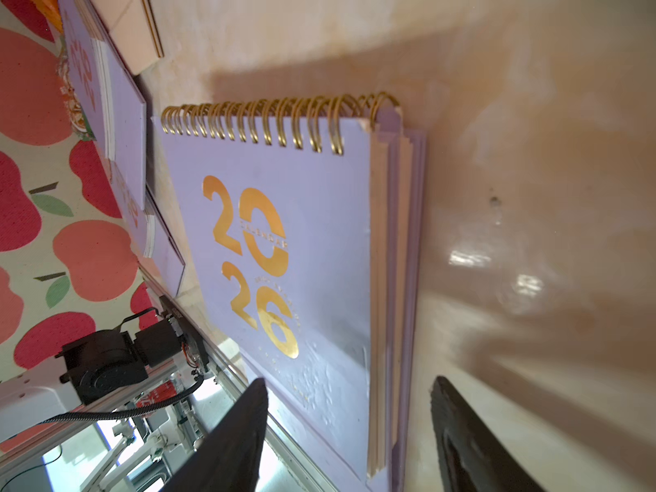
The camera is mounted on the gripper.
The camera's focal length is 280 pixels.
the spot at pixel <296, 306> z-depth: 12 cm
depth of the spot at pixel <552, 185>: 6 cm
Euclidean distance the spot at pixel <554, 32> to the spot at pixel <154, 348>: 56 cm
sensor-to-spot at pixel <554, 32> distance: 5 cm
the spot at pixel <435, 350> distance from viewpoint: 11 cm
